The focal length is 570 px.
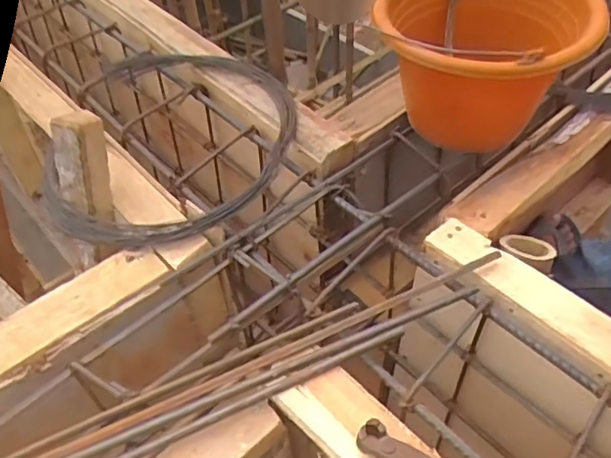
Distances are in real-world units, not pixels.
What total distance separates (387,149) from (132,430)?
0.47 metres

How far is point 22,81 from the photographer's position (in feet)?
2.62

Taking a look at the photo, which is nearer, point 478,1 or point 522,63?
point 522,63

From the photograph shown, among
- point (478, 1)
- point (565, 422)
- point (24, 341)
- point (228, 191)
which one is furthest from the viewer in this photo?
point (228, 191)

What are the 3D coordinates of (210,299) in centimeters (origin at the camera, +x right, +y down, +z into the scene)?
(-12.3, 9.1, 74.4)

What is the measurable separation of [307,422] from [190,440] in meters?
0.10

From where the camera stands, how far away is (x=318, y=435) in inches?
19.87

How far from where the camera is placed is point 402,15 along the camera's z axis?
29.13 inches

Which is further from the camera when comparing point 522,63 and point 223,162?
point 223,162

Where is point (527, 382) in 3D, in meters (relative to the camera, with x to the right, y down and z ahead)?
(0.257, 0.177, 0.660)

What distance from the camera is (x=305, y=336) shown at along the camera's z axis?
568 millimetres

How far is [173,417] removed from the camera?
1.642 ft

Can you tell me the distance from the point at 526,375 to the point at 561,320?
11.3 centimetres

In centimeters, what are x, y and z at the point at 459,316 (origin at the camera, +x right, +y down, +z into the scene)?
(18.0, 10.2, 66.7)

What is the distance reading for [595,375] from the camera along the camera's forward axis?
1.810ft

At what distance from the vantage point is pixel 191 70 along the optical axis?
798mm

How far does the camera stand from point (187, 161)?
1.00 metres

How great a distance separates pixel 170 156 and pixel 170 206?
39.9 cm

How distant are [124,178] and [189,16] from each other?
1.89m

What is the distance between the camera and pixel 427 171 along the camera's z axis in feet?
2.60

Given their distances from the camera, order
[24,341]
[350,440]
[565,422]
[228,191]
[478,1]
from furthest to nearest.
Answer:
1. [228,191]
2. [478,1]
3. [565,422]
4. [24,341]
5. [350,440]

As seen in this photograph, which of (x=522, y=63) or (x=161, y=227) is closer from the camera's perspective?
(x=522, y=63)

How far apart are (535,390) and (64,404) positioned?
0.52 metres
